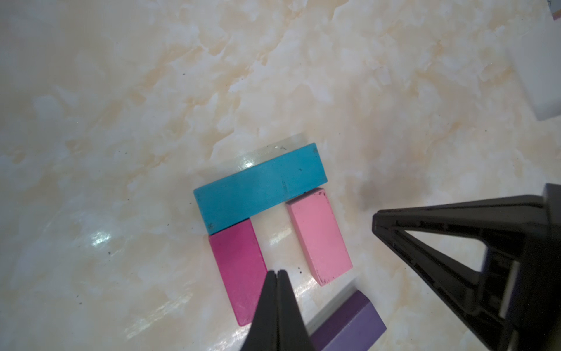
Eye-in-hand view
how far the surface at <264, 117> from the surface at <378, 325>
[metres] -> approximately 0.176 metres
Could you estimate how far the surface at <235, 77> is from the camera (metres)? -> approximately 0.147 metres
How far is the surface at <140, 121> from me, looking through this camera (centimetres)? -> approximately 13.2 centimetres
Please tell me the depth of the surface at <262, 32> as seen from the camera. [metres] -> approximately 0.154 metres
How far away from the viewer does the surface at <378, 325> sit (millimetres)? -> approximately 153 millimetres
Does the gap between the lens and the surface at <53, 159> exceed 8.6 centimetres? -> yes
